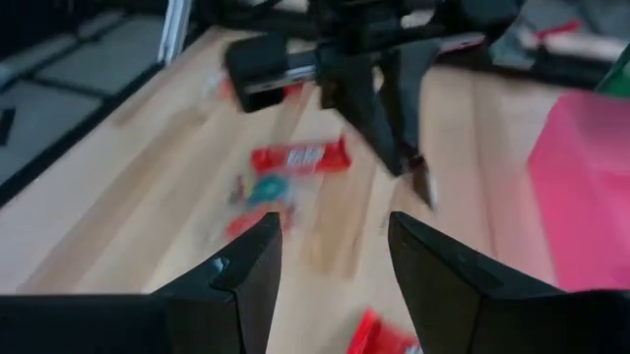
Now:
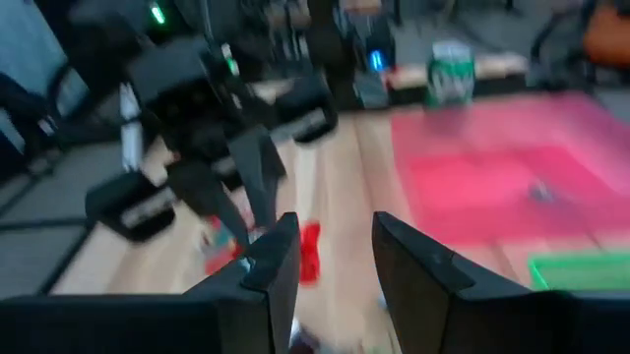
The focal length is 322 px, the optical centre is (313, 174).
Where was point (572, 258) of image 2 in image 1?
out of view
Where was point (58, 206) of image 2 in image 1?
[95, 77]
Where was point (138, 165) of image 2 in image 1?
[175, 52]
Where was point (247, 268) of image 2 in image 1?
on the gripper
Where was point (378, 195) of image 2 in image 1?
[498, 200]
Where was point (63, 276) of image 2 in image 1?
[40, 173]
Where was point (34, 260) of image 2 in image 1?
[62, 123]
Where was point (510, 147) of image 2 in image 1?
out of view
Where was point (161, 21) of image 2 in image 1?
out of view
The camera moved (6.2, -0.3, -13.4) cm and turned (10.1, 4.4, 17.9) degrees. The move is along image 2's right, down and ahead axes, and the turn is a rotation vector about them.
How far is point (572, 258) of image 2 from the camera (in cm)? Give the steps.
Match in image 1: out of view, so can't triangulate
Depth by eye ≈ 25.0 cm
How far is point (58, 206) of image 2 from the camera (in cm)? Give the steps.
Match in image 1: (95, 77)
Lens distortion: small
Corrected for the turn = (95, 77) rotated by (-10.1, -4.4, -17.9) degrees = (50, 209)
Parallax in x = 50 − 58 = -8 px, too small to triangulate
Depth by eye ≈ 196.7 cm
